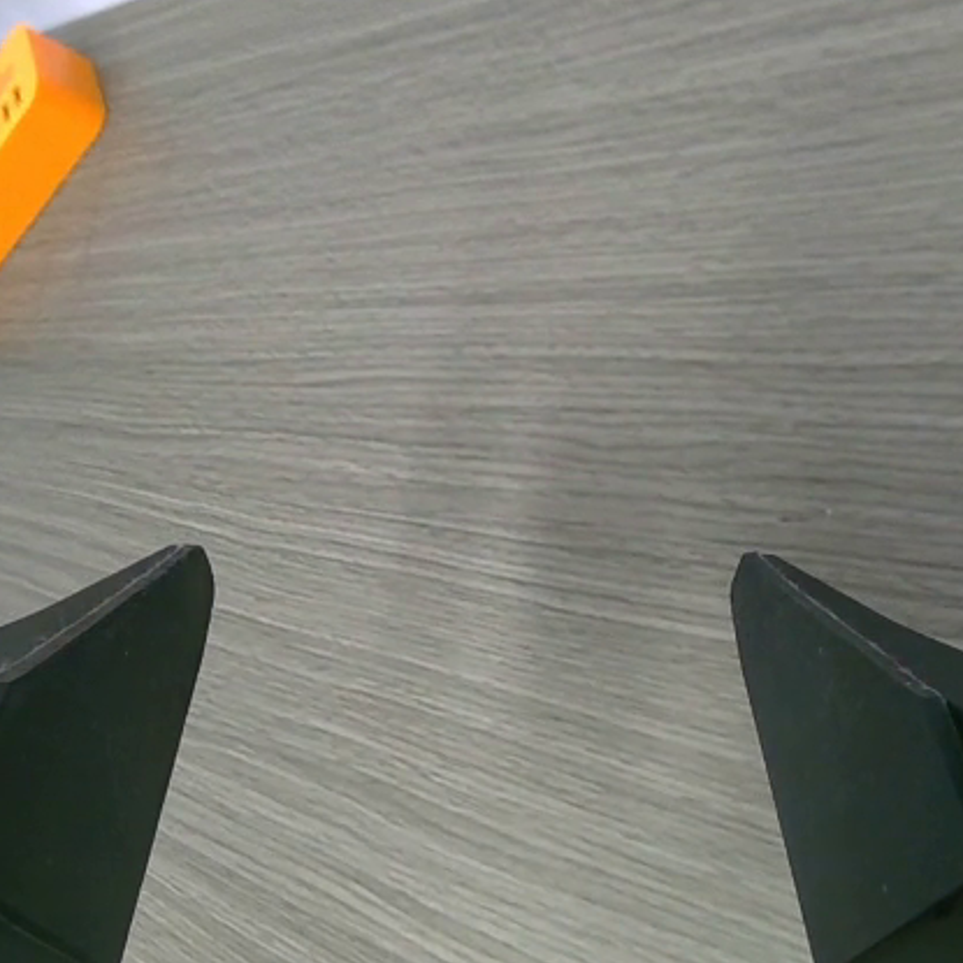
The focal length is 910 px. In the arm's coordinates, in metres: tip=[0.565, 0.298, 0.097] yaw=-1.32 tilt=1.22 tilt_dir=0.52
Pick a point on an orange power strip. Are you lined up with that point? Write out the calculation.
Orange power strip: pixel (33, 107)
Spot straight below the gripper: (656, 612)
Gap right in the image ≈ -0.243 m
Gap up in the image ≈ 0.211 m
Image right, in the arm's axes = (cos(yaw), sin(yaw)) = (cos(-1.32), sin(-1.32)) = (0.248, -0.969)
Image up, in the arm's axes = (-sin(yaw), cos(yaw)) = (0.969, 0.248)
Move = gap right × image right + gap up × image up = -0.243 × (0.248, -0.969) + 0.211 × (0.969, 0.248) = (0.144, 0.288) m
Goal = tip + move = (0.565, 0.298) + (0.144, 0.288) = (0.709, 0.586) m
Distance to move = √(0.144² + 0.288²) = 0.322 m
Lined up (within 0.02 m)? 0.322 ≥ 0.02, so no
